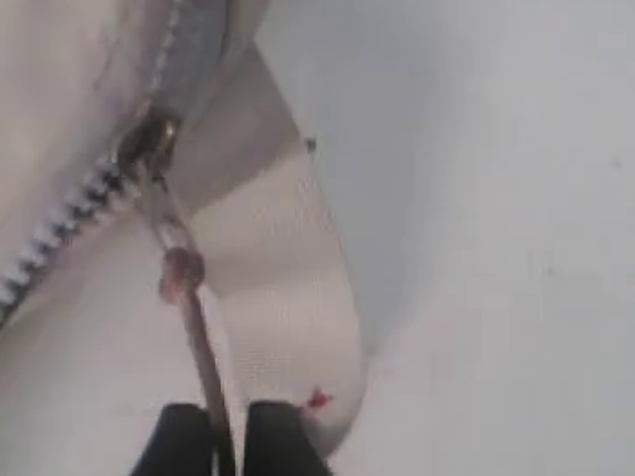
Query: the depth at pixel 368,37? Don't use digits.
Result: two hundred sixty-seven millimetres
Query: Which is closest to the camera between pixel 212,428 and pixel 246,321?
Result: pixel 212,428
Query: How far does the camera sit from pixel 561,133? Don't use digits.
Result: two hundred ninety-three millimetres
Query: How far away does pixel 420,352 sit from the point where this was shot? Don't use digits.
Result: two hundred seventy millimetres
